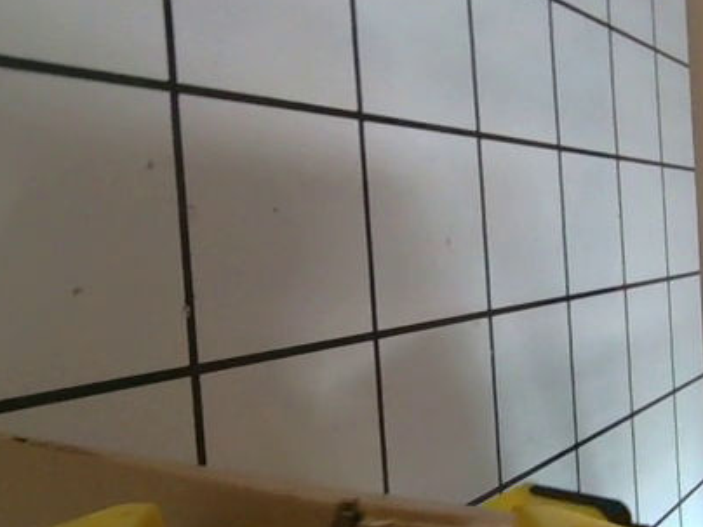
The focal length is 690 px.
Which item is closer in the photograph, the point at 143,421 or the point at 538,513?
the point at 538,513

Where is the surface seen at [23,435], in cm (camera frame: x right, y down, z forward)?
(-9.6, 5.0, 19.6)

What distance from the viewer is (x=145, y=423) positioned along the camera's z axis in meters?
0.226

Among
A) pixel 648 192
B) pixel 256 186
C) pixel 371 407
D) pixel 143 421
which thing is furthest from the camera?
pixel 648 192

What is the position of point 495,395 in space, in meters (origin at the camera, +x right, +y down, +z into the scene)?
(0.081, 0.075, 0.390)

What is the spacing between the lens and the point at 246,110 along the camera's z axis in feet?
0.873

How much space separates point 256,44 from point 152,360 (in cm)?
13.0

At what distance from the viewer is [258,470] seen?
0.261 m

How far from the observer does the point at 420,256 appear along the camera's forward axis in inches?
13.55

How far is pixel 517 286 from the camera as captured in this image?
416mm

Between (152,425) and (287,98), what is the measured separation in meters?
0.140

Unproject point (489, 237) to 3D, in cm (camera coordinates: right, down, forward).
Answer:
(7.8, -1.5, 39.4)

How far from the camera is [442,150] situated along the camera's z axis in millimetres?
363

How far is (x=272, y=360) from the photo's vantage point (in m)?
0.269

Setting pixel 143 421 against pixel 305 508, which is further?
pixel 143 421

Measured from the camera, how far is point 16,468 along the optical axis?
0.445 feet

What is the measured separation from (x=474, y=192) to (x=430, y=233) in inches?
1.94

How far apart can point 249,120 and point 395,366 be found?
134 millimetres

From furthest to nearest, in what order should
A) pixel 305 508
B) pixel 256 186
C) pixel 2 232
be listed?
pixel 256 186 → pixel 2 232 → pixel 305 508

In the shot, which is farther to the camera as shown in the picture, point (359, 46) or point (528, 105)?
point (528, 105)

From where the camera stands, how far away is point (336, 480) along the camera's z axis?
293 mm

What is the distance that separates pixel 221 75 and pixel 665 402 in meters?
0.504

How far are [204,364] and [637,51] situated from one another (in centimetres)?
49.0
